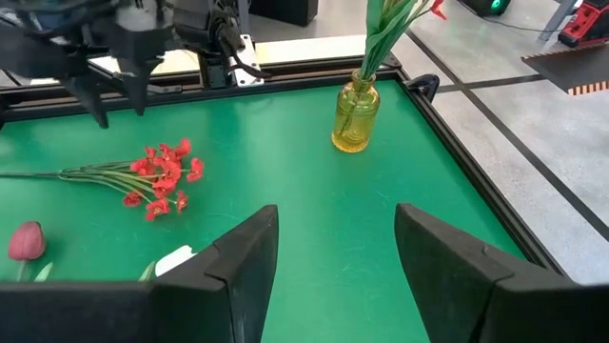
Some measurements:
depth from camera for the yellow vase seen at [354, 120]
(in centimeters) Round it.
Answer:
47 centimeters
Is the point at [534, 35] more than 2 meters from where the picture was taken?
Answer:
yes
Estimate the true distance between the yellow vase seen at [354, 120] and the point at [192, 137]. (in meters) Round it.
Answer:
0.27 meters
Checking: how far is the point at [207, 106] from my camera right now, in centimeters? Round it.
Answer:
58 centimeters
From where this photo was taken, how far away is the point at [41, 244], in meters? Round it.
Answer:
0.37 meters
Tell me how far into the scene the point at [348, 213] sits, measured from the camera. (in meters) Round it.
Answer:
0.45 meters
